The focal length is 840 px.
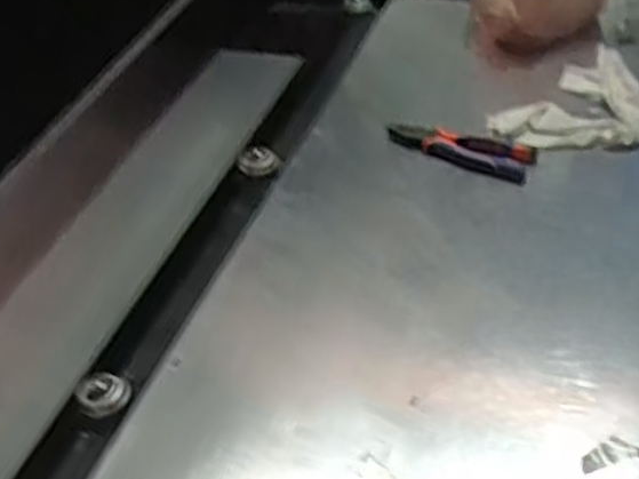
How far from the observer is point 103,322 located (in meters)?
0.951

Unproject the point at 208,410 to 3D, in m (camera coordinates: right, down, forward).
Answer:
(-0.100, 0.157, 0.789)

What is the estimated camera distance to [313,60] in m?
1.212

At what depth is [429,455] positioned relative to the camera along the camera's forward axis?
2.380 feet

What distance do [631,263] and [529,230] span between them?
0.370ft

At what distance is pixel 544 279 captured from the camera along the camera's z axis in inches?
32.79

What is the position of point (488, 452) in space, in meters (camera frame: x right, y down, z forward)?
(0.146, 0.185, 0.712)

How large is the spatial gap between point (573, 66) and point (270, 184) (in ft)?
1.350

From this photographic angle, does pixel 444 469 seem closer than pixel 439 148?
Yes

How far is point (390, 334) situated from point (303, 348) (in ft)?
0.277

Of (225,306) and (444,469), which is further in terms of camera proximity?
(225,306)

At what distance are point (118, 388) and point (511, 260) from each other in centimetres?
40.2

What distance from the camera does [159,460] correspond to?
2.496ft

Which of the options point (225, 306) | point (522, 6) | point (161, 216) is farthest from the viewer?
point (522, 6)

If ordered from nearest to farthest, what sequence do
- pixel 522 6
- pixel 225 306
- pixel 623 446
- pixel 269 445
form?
pixel 623 446, pixel 269 445, pixel 225 306, pixel 522 6

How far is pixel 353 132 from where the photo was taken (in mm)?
1042

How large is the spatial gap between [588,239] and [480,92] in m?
0.321

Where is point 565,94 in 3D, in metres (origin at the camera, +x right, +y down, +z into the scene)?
(0.313, -0.187, 1.051)

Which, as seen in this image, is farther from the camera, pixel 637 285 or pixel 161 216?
pixel 161 216

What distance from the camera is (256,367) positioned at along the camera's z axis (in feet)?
2.670

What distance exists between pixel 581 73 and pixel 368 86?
0.898 feet

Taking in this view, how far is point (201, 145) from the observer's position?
3.304 feet

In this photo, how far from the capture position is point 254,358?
81.8cm
